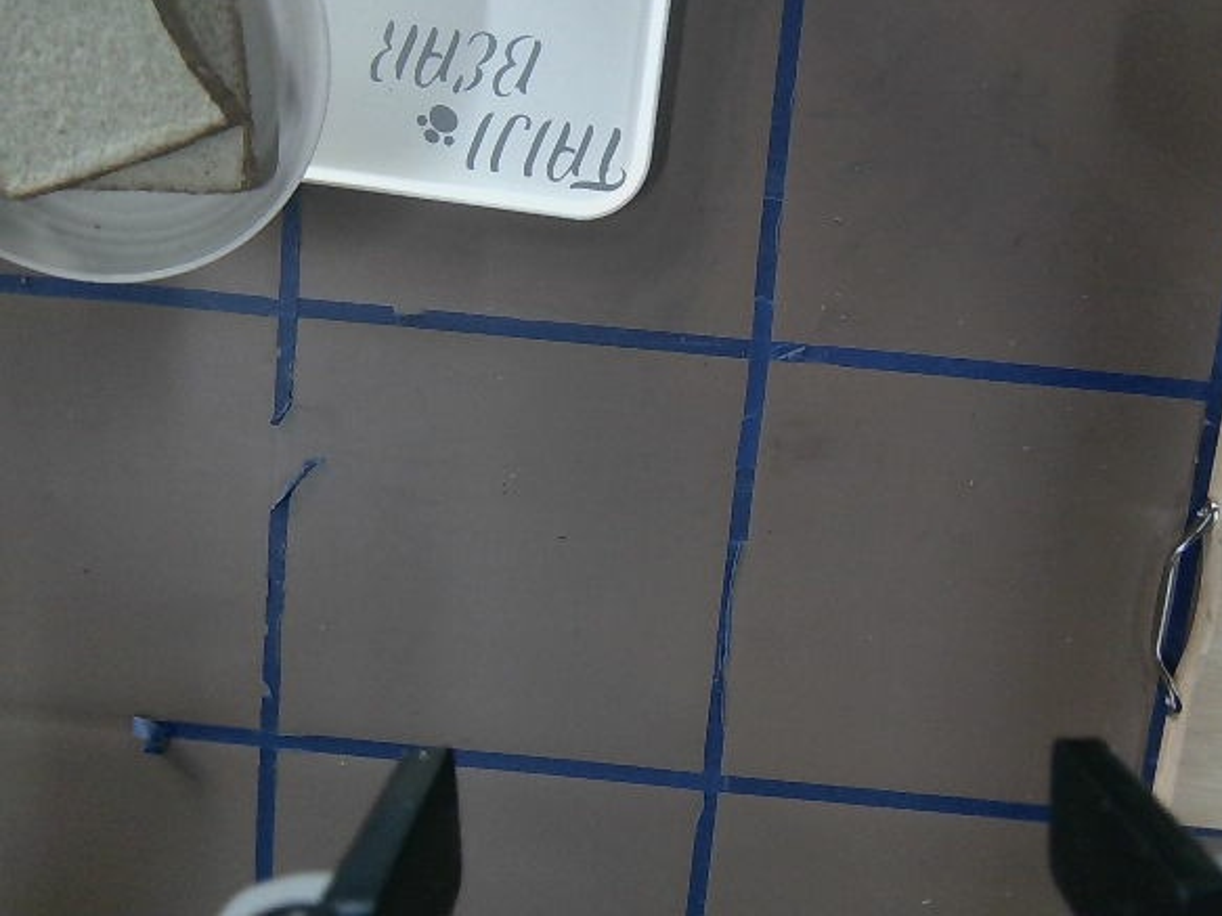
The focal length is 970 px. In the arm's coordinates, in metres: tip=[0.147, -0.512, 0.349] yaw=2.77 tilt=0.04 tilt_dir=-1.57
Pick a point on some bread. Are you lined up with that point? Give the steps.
Bread: pixel (110, 86)
Spot straight below the gripper: (711, 475)
Gap right in the picture ≈ -0.220 m
Gap up in the picture ≈ 0.169 m
Picture right, in the arm's axes = (cos(yaw), sin(yaw)) = (cos(2.77), sin(2.77)) = (-0.932, 0.363)
Picture up, in the arm's axes = (-sin(yaw), cos(yaw)) = (-0.363, -0.932)
Move = gap right * picture right + gap up * picture up = -0.220 * (-0.932, 0.363) + 0.169 * (-0.363, -0.932) = (0.144, -0.237) m
New position = tip + move = (0.147, -0.512) + (0.144, -0.237) = (0.291, -0.749) m
Length of the move = sqrt(0.144^2 + (-0.237)^2) = 0.277 m
Lined up (within 0.02 m)? 0.277 >= 0.02, so no
